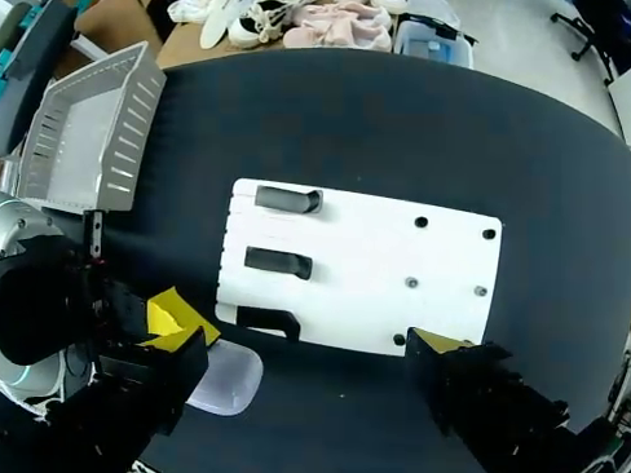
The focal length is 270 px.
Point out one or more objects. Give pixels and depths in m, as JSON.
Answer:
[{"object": "board", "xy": [444, 257], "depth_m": 0.256}, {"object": "case", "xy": [226, 379], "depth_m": 0.105}]

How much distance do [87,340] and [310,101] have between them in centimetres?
32.0

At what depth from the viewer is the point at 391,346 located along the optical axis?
25.9 cm

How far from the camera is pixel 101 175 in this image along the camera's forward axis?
240 mm

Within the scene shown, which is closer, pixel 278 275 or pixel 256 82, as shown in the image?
pixel 278 275

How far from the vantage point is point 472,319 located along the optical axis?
0.249 metres

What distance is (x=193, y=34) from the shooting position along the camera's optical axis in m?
0.595

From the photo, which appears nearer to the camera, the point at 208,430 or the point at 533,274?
the point at 533,274

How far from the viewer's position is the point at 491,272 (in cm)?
24.9

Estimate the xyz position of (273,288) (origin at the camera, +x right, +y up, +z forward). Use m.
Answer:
(-0.043, -0.054, 0.277)

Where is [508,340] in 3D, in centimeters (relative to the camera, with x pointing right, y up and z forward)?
(23.0, -12.4, 24.8)

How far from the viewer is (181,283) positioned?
0.301 meters

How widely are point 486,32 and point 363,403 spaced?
177.7 cm

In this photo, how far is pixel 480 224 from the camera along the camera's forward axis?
252mm

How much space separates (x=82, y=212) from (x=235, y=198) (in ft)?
0.666

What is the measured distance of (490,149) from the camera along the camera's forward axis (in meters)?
0.261

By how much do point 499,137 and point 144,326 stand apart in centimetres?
38.3

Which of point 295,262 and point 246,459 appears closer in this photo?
point 295,262
